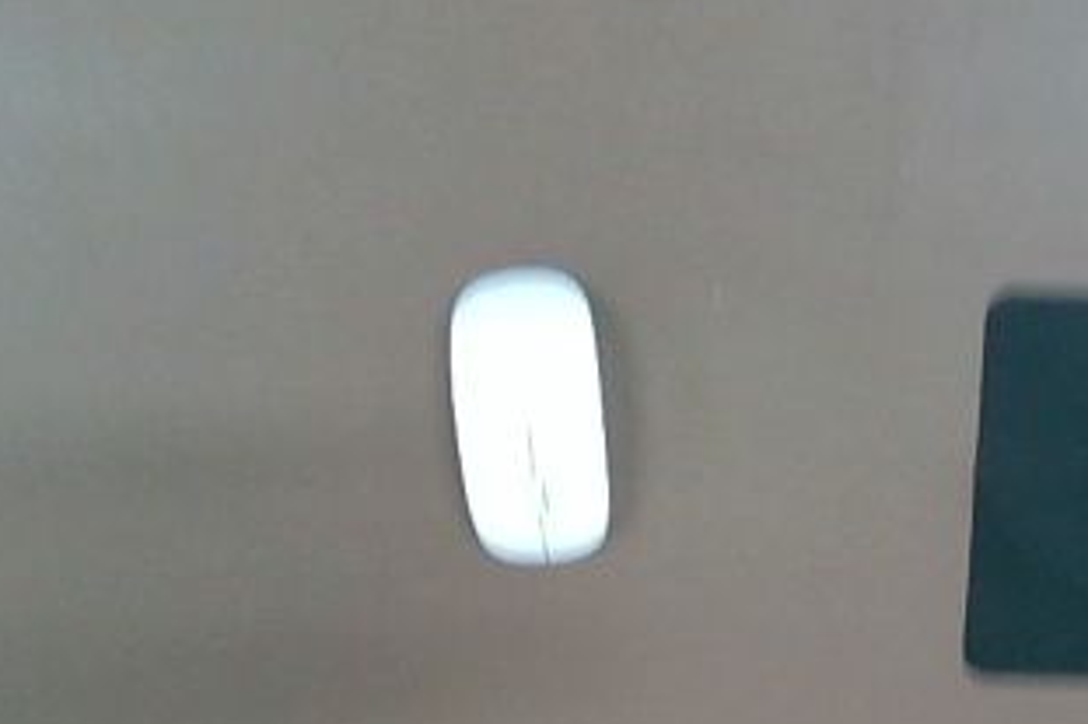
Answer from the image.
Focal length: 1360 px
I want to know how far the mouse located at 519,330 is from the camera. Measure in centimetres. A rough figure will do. 54
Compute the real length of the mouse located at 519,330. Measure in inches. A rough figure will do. 5
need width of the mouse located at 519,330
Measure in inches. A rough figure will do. 2
